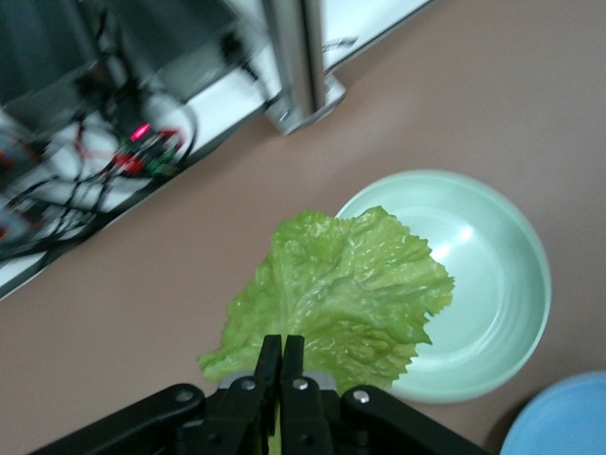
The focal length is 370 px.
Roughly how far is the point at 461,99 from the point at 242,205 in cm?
26.2

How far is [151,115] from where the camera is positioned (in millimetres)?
430

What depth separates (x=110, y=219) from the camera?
15.64 inches

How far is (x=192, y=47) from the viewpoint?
394mm

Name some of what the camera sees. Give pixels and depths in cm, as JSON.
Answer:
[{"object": "lettuce", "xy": [345, 295], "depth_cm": 17.6}, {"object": "plate", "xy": [502, 283], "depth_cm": 32.1}]

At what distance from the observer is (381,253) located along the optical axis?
0.614 feet

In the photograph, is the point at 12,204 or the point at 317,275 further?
the point at 12,204

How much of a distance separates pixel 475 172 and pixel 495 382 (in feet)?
0.650

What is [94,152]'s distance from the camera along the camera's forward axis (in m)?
0.422

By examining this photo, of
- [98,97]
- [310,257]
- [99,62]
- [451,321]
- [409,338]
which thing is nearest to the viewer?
[409,338]

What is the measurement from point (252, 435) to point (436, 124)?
14.59 inches

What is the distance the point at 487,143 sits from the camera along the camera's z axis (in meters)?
0.377

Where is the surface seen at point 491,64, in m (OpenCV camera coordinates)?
(0.207, -0.185, 0.405)

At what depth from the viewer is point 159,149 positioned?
40.7 cm

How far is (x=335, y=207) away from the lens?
37.4 cm

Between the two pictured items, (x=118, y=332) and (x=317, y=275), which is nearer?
(x=317, y=275)

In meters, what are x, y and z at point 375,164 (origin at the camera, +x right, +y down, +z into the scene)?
(0.072, -0.070, 0.383)

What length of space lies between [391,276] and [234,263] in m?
0.217
